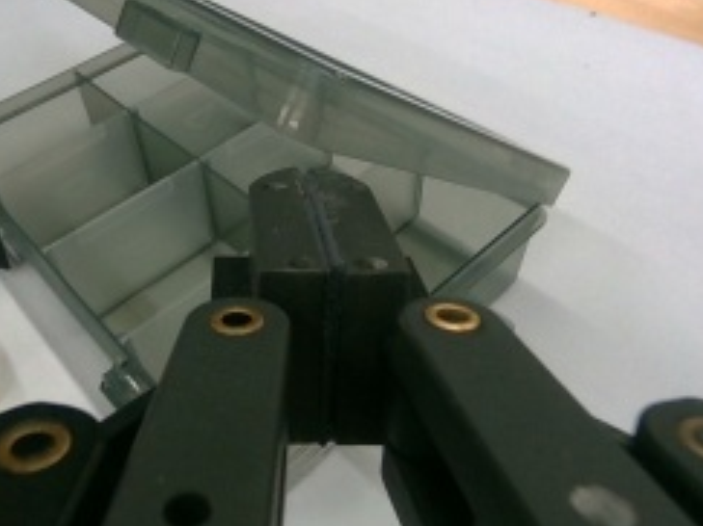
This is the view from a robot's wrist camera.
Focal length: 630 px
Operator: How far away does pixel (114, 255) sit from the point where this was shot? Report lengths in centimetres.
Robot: Around 21 centimetres.
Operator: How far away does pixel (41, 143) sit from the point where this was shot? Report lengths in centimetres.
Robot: Around 27 centimetres.
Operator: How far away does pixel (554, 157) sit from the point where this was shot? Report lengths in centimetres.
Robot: Around 28 centimetres.
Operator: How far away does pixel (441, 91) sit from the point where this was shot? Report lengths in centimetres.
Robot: Around 32 centimetres.
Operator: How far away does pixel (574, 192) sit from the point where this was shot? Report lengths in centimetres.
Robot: Around 27 centimetres.
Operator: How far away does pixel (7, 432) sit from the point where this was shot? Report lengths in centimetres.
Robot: Around 6 centimetres.
